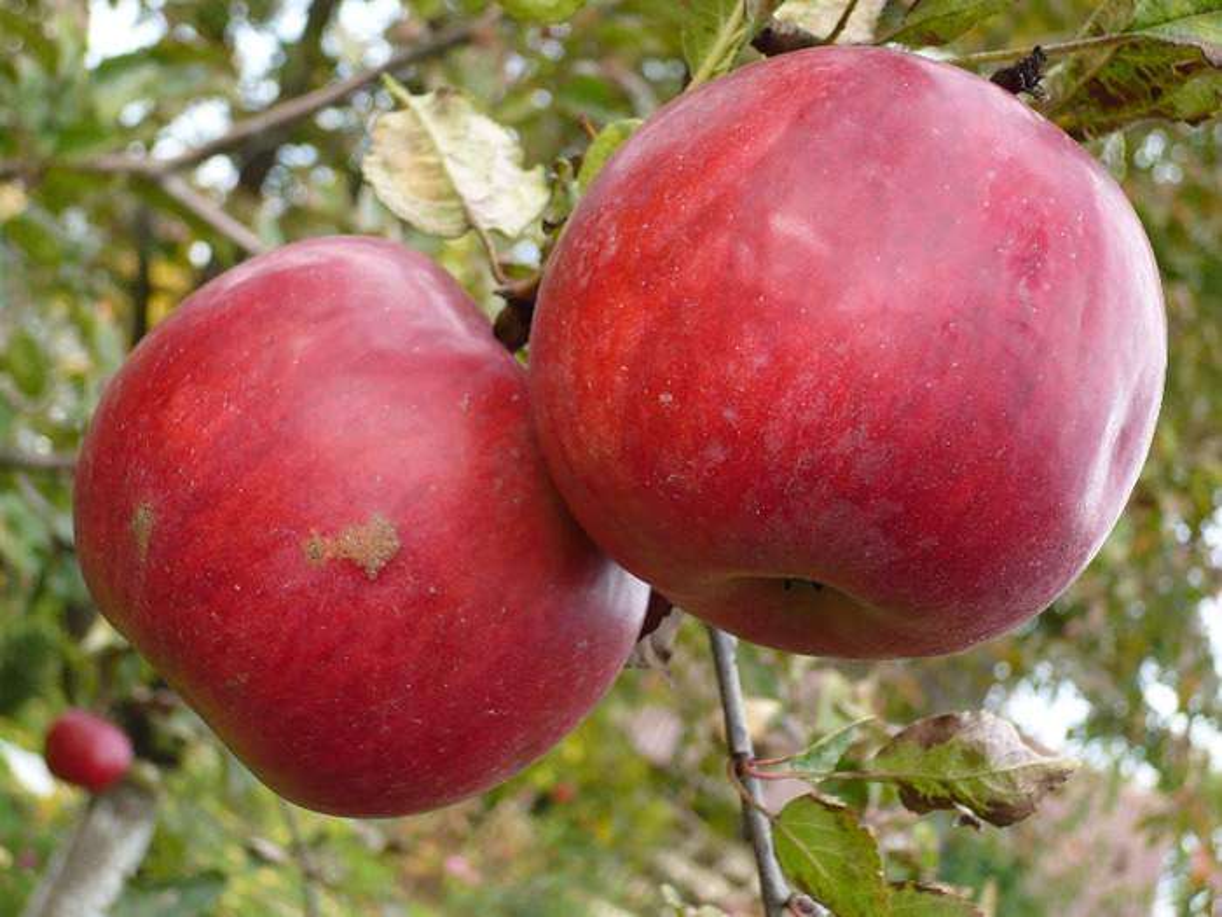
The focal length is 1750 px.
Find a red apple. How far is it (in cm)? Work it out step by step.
Pixel: (851, 357)
Edges: (531, 336), (1160, 378)
Span in pixels = √((1160 - 531)² + (378 - 336)²) = 630 px
Actual span ≈ 8.2 cm
Depth = focal length × actual span / span in pixels = 1750 × 8.2 / 630 = 22.8 cm
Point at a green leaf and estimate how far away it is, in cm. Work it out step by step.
Pixel: (971, 767)
Edges: (875, 755), (1067, 778)
Span in pixels = √((1067 - 875)² + (778 - 755)²) = 193 px
Actual span ≈ 3.0 cm
Depth = focal length × actual span / span in pixels = 1750 × 3.0 / 193 = 27.2 cm
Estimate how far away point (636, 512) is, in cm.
23.4
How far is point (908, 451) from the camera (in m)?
0.22
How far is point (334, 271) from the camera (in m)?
0.27
